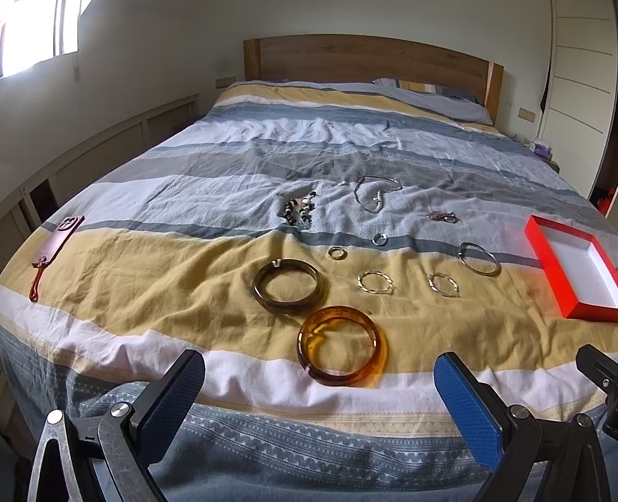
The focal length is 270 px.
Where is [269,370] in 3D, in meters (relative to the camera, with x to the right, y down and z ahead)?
(-0.035, 0.103, 0.216)

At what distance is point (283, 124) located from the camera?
2.946ft

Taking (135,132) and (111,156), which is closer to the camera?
(111,156)

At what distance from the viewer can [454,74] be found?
4.577 ft

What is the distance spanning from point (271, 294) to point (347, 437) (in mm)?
162

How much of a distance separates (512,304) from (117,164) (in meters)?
1.720

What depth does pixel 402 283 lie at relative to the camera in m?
0.292

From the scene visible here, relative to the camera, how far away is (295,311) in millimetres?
262

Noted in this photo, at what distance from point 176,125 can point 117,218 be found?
167.8 centimetres

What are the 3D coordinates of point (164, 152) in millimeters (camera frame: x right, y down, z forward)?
(-445, -313, 715)

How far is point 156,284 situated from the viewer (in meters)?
0.296

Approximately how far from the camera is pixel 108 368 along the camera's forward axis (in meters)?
0.192

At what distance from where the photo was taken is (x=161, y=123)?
4.963 feet

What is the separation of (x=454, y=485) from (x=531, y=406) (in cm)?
11.6

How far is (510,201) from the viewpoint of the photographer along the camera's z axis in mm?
482

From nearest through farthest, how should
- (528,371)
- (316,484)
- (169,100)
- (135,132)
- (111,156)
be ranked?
(316,484) < (528,371) < (111,156) < (135,132) < (169,100)

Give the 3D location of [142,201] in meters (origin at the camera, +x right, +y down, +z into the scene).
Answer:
(-0.321, -0.101, 0.448)

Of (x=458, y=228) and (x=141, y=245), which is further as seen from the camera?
(x=458, y=228)

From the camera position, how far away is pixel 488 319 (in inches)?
9.21

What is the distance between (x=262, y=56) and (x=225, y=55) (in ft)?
1.052

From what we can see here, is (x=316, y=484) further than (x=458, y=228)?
No

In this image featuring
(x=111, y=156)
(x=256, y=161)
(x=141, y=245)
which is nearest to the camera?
(x=141, y=245)

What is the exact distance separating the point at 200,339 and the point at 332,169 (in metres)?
0.431
